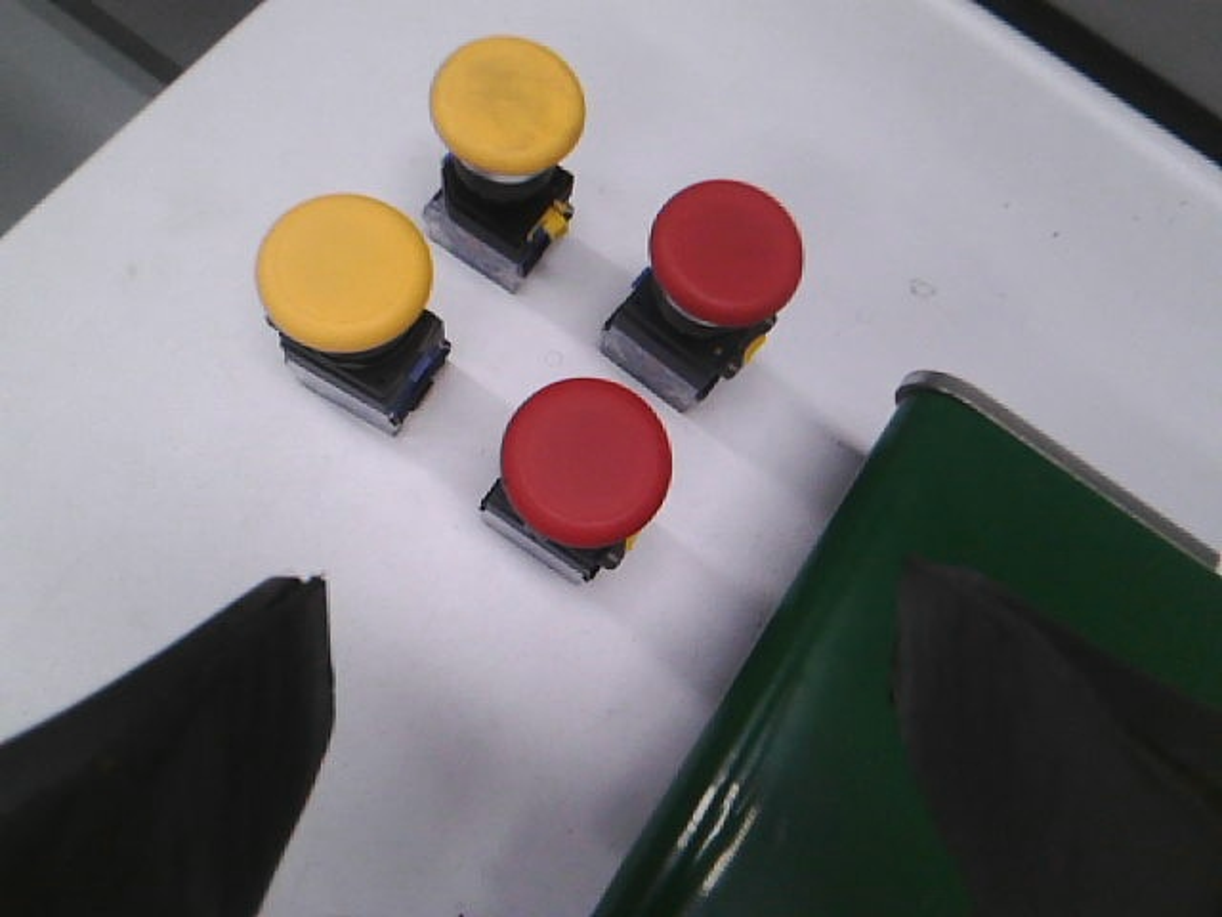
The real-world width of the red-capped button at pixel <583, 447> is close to 4 cm.
